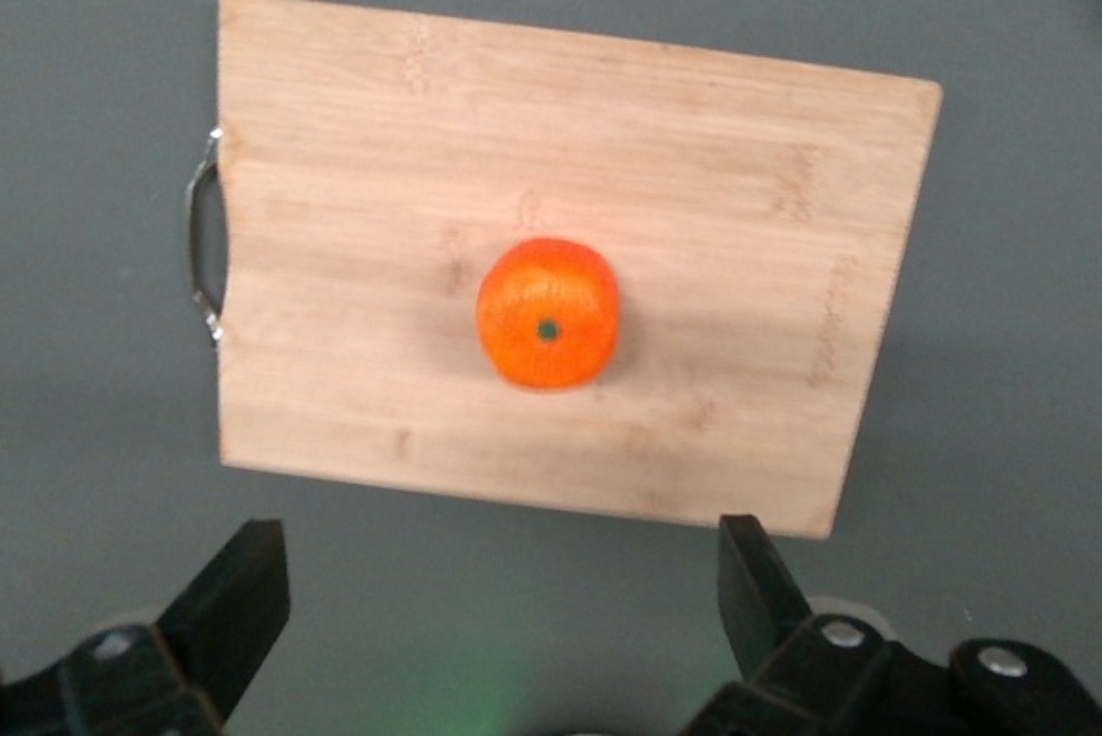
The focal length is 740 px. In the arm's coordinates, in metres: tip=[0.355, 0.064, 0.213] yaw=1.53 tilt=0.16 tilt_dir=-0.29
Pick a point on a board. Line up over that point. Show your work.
Board: at (400, 144)
Going straight down, the gripper lands at: (541, 345)
Error right in the picture: about -0.067 m
Error up in the picture: about 0.082 m
Picture right, in the arm's axes = (cos(yaw), sin(yaw)) = (cos(1.53), sin(1.53)) = (0.041, 0.999)
Picture up, in the arm's axes = (-sin(yaw), cos(yaw)) = (-0.999, 0.041)
Move = error right * picture right + error up * picture up = -0.067 * (0.041, 0.999) + 0.082 * (-0.999, 0.041) = (-0.085, -0.064) m
Target = tip + move = (0.355, 0.064) + (-0.085, -0.064) = (0.270, 0.000) m
Length of the move = sqrt((-0.085)^2 + (-0.064)^2) = 0.106 m
Lined up to begin with (within 0.02 m)? 0.106 >= 0.02, so no
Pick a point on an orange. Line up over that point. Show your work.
Orange: at (549, 297)
Going straight down, the gripper lands at: (541, 345)
Error right in the picture: about 0.004 m
Error up in the picture: about 0.021 m
Picture right, in the arm's axes = (cos(yaw), sin(yaw)) = (cos(1.53), sin(1.53)) = (0.041, 0.999)
Picture up, in the arm's axes = (-sin(yaw), cos(yaw)) = (-0.999, 0.041)
Move = error right * picture right + error up * picture up = 0.004 * (0.041, 0.999) + 0.021 * (-0.999, 0.041) = (-0.021, 0.005) m
Target = tip + move = (0.355, 0.064) + (-0.021, 0.005) = (0.334, 0.069) m
Length of the move = sqrt((-0.021)^2 + 0.005^2) = 0.022 m
Lined up to begin with (within 0.02 m)? 0.022 >= 0.02, so no
